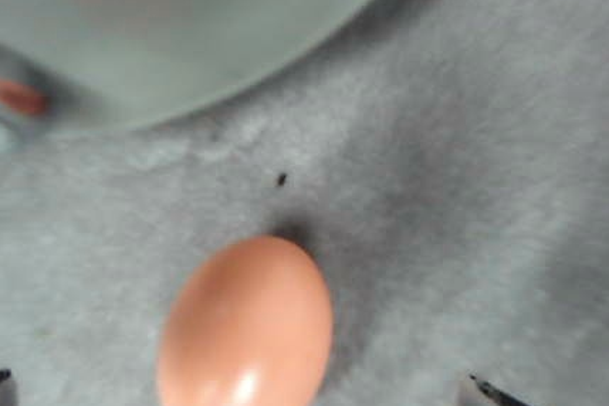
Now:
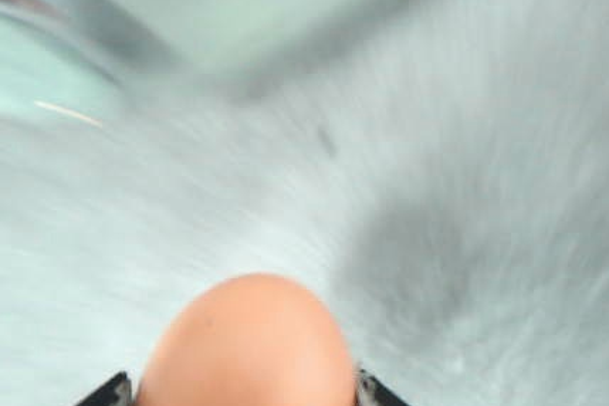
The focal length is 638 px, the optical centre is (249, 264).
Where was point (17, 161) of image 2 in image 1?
out of view
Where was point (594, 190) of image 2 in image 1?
[560, 237]
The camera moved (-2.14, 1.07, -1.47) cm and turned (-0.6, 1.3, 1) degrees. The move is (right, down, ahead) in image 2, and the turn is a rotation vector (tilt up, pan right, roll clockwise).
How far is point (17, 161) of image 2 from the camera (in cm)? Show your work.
Match in image 1: out of view, so can't triangulate
Estimated depth ≈ 21.4 cm
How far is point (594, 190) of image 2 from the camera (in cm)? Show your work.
Match in image 1: (560, 237)
Lens distortion: small
Without the rotation = (560, 237) rotated by (0.6, -1.3, -1) degrees = (542, 225)
Shift in x = 542 - 594 = -52 px
Pixels from centre = 542 - 249 = 293 px
Depth = (focal length × move right - pixels from centre × move ahead) / shift = (638 × (-2.14) - 293 × (-1.47)) / (-52) = (-1365.32 - (-430.71)) / (-52) = -934.61 / (-52) = 18.0 cm
